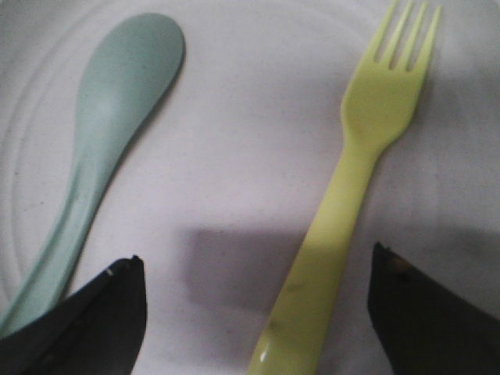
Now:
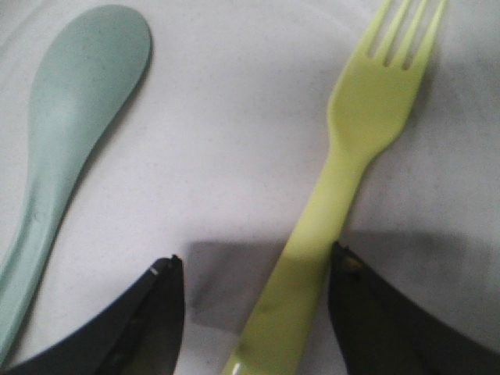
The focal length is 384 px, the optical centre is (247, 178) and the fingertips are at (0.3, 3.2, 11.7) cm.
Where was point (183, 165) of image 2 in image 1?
[209, 154]
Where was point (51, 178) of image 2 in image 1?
[93, 164]
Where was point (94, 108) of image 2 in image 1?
[133, 102]
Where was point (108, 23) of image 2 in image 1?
[147, 29]
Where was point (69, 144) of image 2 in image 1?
[111, 134]
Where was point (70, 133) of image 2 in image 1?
[112, 125]
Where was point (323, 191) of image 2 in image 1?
[339, 180]
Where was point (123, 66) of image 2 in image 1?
[159, 66]
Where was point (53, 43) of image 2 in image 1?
[99, 46]
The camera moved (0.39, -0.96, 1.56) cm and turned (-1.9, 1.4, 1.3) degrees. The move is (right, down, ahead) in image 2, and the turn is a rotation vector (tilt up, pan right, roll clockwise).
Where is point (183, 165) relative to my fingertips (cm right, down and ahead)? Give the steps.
Match in image 1: (209, 154)
Lens distortion: small
Without the rotation = (209, 154) rotated by (1.9, -1.4, -1.3) degrees = (199, 142)
Disparity in y = 142 - 165 = -23 px
Pixels from centre = 142 - 178 = -36 px
Depth = (focal length · move down - pixels from centre · move ahead) / disparity = (384 · (-0.96) - (-36) · 1.56) / (-23) = (-368.64 - (-56.16)) / (-23) = -312.48 / (-23) = 13.6 cm
Right of the camera = (x - centre x) · depth / focal length = (183 - 247) · 13.6 / 384 = -2.3 cm
Down from the camera = (y - centre y) · depth / focal length = (165 - 178) · 13.6 / 384 = -0.5 cm
From the fingertips = (right, down, depth) - fingertips = (-2.3, -0.5, 13.6) - (0.3, 3.2, 11.7) = (-2.6, -3.7, 1.9) cm
Between the fingers? no
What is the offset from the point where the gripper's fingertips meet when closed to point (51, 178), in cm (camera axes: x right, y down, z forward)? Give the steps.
Match in image 1: (93, 164)
Lens distortion: small
Without the rotation = (93, 164) rotated by (1.9, -1.4, -1.3) degrees = (81, 155)
Disparity in x = 81 - 51 = 30 px
Pixels from centre = 81 - 247 = -166 px
Depth = (focal length · move right - pixels from centre · move ahead) / disparity = (384 · 0.39 - (-166) · 1.56) / 30 = (149.76 - (-258.96)) / 30 = 408.72 / 30 = 13.6 cm
Right of the camera = (x - centre x) · depth / focal length = (51 - 247) · 13.6 / 384 = -6.9 cm
Down from the camera = (y - centre y) · depth / focal length = (178 - 178) · 13.6 / 384 = 0.0 cm
From the fingertips = (right, down, depth) - fingertips = (-6.9, 0.0, 13.6) - (0.3, 3.2, 11.7) = (-7.2, -3.2, 1.9) cm
Between the fingers? no
